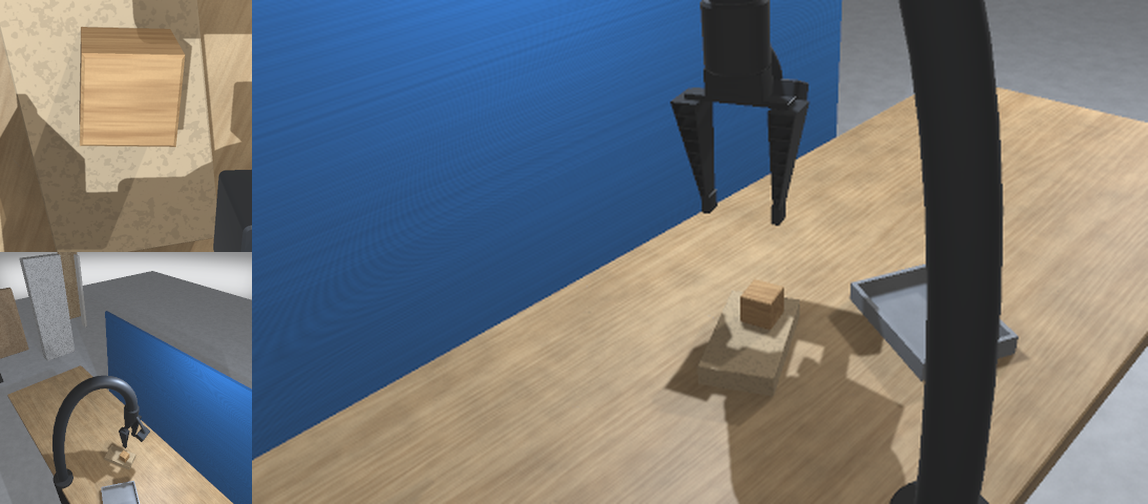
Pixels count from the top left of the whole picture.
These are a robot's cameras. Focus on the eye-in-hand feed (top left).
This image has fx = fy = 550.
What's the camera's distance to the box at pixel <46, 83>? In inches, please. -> 9.0
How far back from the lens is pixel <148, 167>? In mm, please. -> 249
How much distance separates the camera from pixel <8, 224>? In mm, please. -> 286
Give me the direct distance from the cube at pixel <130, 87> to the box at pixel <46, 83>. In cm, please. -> 4.9
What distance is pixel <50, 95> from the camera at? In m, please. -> 0.230
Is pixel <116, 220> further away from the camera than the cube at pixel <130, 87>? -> Yes
